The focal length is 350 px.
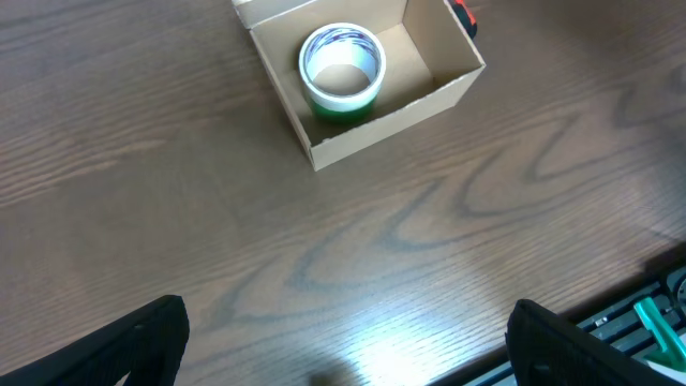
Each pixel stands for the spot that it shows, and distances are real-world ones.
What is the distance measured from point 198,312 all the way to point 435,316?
26.6 centimetres

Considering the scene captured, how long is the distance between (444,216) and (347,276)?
13.3 cm

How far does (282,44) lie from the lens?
1.247 ft

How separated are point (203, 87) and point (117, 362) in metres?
0.419

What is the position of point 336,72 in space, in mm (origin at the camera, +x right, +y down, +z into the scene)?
(-12, -151, 436)

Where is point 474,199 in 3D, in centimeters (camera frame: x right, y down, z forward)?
(15.3, 0.8, 41.4)

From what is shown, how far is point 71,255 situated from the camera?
0.395 meters

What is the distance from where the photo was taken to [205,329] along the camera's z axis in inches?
15.15

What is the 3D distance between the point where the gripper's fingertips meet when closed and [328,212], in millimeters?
314

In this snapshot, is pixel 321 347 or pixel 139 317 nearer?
pixel 139 317

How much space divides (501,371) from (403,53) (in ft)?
1.267

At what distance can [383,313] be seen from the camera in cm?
39.1

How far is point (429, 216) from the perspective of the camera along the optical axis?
41.0 cm

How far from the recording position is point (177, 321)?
0.305 feet

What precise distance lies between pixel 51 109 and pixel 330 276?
0.397 meters

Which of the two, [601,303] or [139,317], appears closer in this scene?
[139,317]

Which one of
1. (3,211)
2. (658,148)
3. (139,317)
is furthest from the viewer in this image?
(658,148)

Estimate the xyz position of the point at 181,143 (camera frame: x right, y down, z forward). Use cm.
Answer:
(-19.8, -6.1, 41.9)

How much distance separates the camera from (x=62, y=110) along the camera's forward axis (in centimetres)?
42.3

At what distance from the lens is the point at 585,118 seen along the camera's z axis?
1.421ft

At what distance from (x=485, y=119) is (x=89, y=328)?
0.520m

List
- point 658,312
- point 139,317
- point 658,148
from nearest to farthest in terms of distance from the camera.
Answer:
1. point 139,317
2. point 658,312
3. point 658,148

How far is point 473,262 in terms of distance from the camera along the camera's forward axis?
0.402 metres

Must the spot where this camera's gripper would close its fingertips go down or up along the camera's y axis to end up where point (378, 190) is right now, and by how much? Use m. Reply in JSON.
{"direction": "up", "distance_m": 0.037}

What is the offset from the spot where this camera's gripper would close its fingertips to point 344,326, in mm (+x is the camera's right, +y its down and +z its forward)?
(0, 115, 293)

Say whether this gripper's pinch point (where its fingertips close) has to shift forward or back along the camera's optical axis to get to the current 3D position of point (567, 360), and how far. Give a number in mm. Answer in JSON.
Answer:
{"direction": "back", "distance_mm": 24}
